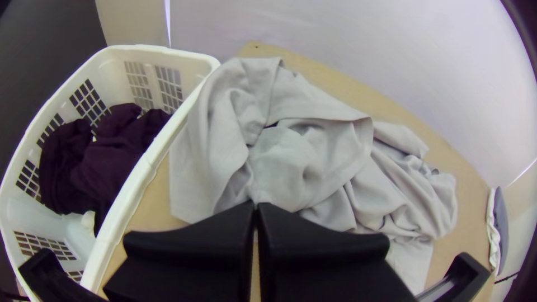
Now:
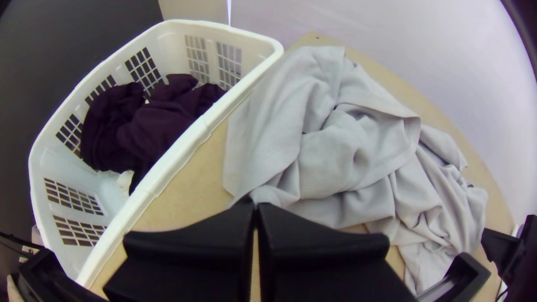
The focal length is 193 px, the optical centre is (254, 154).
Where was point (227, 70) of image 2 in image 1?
[169, 93]
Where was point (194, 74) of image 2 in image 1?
[138, 101]
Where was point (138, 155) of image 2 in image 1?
[94, 197]
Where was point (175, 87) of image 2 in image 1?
[118, 120]
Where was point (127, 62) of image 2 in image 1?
[72, 97]
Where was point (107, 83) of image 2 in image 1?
[55, 122]
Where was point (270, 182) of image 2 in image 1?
hidden
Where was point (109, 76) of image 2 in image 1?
[56, 115]
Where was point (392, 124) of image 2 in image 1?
[342, 130]
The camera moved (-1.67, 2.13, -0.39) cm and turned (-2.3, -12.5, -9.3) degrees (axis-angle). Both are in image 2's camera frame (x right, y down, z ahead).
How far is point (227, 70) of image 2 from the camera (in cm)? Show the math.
Match in image 1: (169, 93)
Lens distortion: too large to triangulate
Estimated depth ~ 43.3 cm
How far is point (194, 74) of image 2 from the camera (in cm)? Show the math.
Match in image 1: (138, 101)
Lens distortion: too large to triangulate
Estimated depth ~ 52.1 cm
